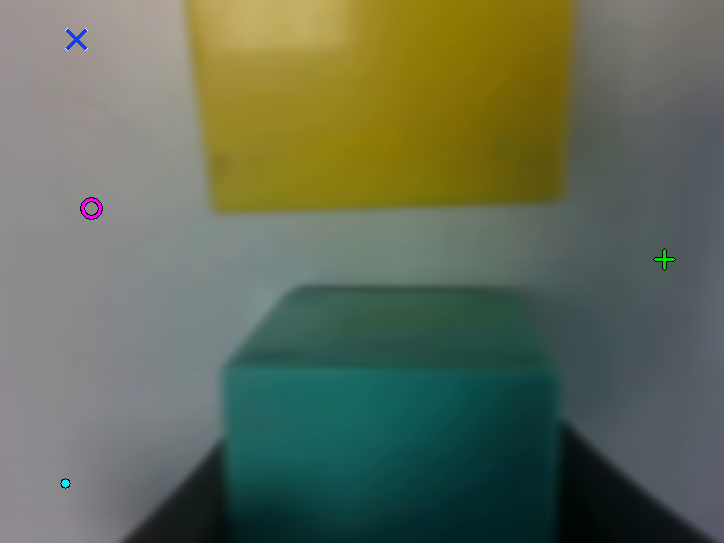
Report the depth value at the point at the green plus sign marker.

115 mm

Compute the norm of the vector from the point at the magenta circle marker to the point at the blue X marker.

27 mm

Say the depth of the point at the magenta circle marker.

115 mm

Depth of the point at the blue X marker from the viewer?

107 mm

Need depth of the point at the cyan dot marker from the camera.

133 mm

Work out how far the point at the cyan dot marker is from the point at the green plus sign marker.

117 mm

